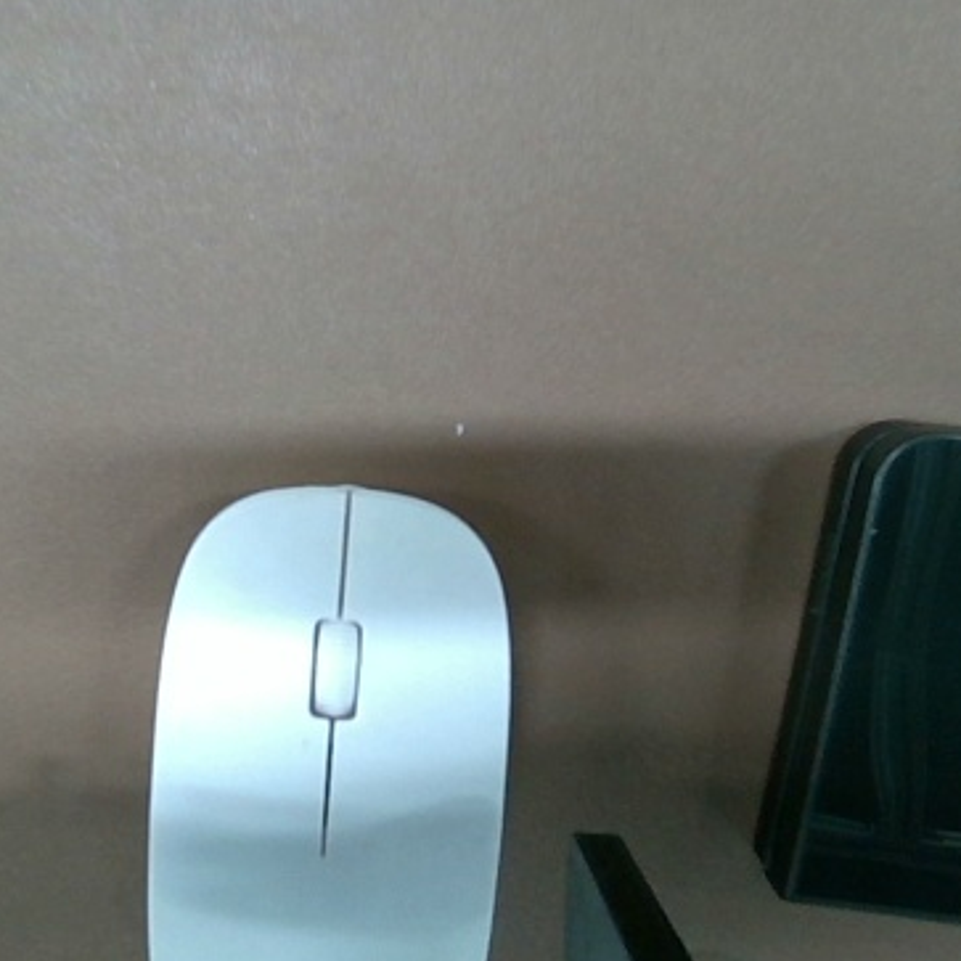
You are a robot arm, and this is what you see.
Question: How far does the arm still need to advance before the fingertips are even with the mouse? Report lengths in inches.
Answer: approximately 0.2 inches

Question: Find the left/right offset of the mouse relative to the tips of the gripper. Report lengths in inches.
Answer: 0.4 inches right

